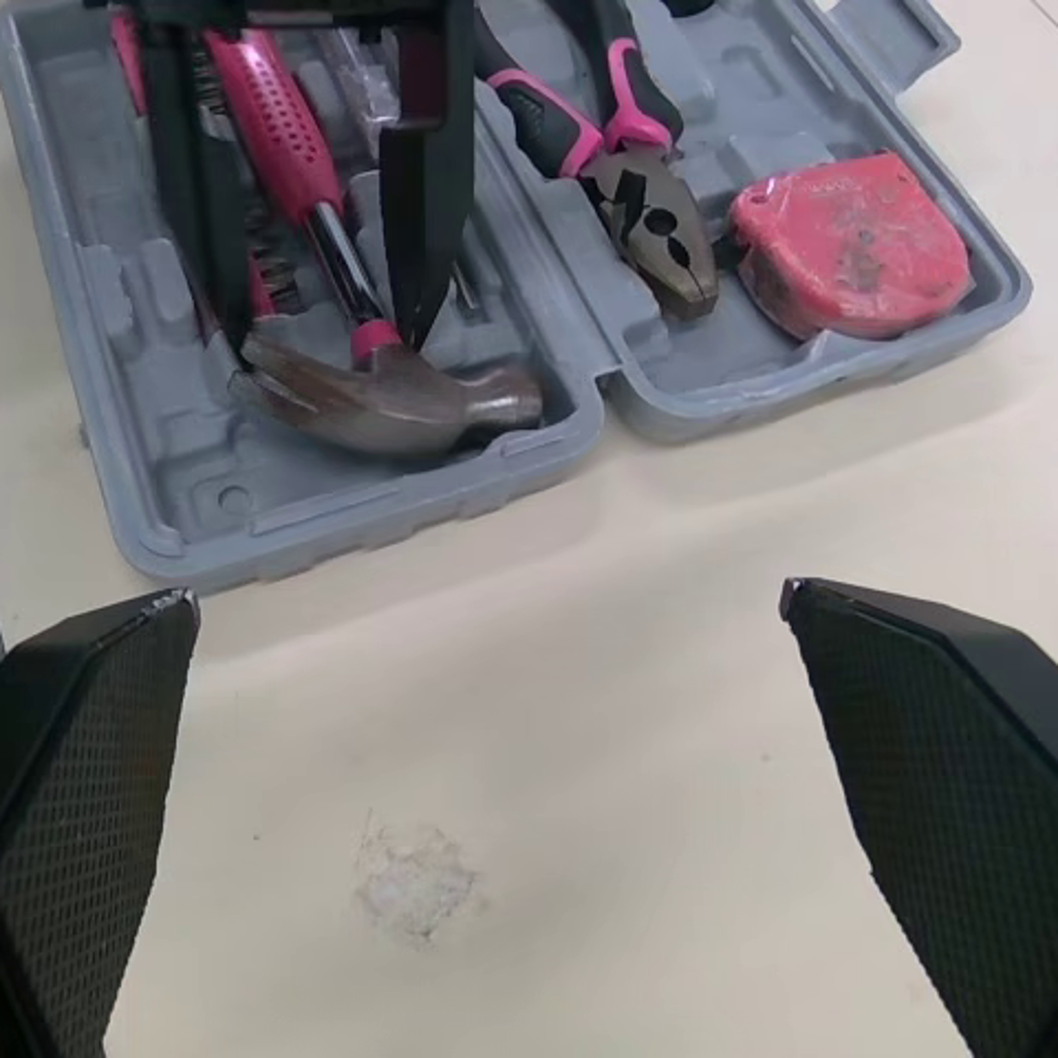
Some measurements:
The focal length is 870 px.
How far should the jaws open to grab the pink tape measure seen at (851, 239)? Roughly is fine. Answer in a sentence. Edge to edge, the pink tape measure seen at (851, 239) spans 6 cm.
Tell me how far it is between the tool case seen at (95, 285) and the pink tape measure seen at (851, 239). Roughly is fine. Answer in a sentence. The estimated distance from the pink tape measure seen at (851, 239) to the tool case seen at (95, 285) is 20 cm.
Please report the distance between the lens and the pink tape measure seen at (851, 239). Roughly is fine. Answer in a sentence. Seen from the camera, the pink tape measure seen at (851, 239) lies at a depth of 23 cm.
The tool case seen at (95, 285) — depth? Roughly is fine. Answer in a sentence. The estimated depth of the tool case seen at (95, 285) from the camera is 23 cm.
